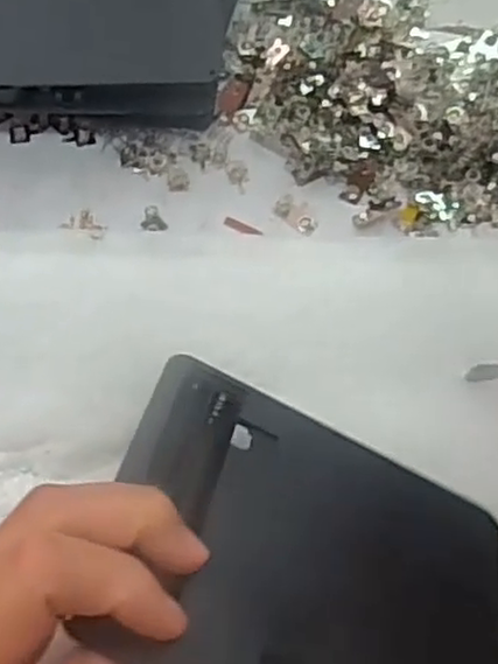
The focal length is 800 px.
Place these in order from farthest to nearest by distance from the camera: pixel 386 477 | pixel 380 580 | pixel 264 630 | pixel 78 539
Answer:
1. pixel 386 477
2. pixel 380 580
3. pixel 264 630
4. pixel 78 539

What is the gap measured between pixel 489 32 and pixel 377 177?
10.2 centimetres

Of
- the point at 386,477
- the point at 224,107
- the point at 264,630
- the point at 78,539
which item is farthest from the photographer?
the point at 224,107

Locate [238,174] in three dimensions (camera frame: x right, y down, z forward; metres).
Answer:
(-0.005, -0.071, 0.357)

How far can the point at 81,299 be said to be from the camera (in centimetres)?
32.0

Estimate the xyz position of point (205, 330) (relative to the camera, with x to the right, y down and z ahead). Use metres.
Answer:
(-0.018, -0.001, 0.326)

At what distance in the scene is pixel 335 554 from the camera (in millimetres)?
271

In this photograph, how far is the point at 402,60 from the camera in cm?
37.1

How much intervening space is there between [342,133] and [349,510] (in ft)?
0.55

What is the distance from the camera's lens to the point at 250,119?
35.9 centimetres

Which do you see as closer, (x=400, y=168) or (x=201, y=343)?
(x=201, y=343)

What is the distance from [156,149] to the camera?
35.1 centimetres

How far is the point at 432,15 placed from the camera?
1.286 feet

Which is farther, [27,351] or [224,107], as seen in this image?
[224,107]

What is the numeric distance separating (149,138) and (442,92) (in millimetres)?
137

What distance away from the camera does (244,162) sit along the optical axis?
0.36m

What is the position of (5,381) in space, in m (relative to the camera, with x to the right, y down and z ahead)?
(-0.097, 0.019, 0.311)

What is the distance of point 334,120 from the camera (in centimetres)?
35.8

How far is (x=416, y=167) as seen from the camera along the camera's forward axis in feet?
1.19

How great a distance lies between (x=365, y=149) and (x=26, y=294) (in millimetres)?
162

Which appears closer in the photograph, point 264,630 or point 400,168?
point 264,630

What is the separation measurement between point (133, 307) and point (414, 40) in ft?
0.62

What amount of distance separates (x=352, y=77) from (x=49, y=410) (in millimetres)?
198
